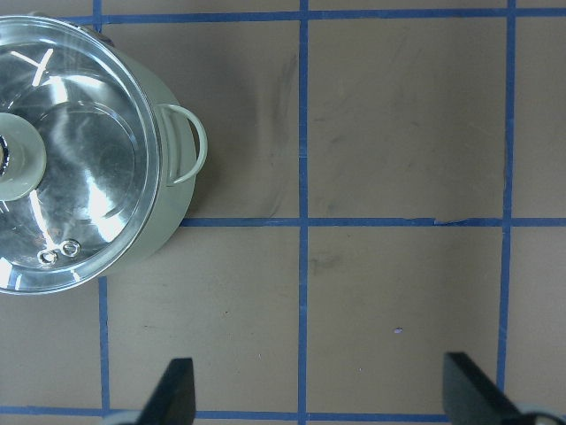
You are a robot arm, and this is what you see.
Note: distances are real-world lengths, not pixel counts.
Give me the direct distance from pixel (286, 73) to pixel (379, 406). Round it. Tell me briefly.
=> About 41 cm.
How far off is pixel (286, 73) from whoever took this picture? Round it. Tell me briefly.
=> 47 cm or so.
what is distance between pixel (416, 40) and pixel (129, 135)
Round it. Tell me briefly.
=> Close to 33 cm.
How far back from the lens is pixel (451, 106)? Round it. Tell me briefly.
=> It's 47 cm away.
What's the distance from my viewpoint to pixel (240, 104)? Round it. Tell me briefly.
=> Roughly 48 cm.
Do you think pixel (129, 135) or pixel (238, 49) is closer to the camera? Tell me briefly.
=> Pixel (129, 135) is nearer the lens.
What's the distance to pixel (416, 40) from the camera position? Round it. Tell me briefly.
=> Close to 46 cm.
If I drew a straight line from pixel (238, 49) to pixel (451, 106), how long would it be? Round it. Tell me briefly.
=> About 25 cm, straight-line.
